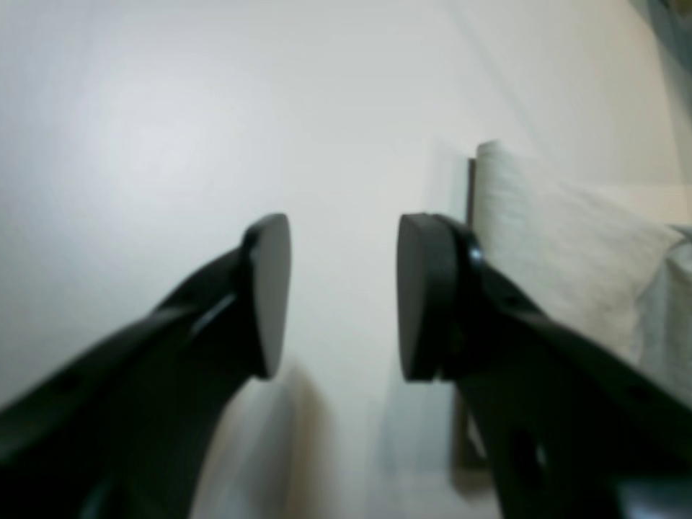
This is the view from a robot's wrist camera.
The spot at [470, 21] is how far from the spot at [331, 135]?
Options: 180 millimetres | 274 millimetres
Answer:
180 millimetres
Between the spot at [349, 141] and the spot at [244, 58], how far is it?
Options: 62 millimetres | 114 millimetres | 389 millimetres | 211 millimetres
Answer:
62 millimetres
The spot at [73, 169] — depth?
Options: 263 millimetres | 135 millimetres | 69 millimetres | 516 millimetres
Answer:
135 millimetres
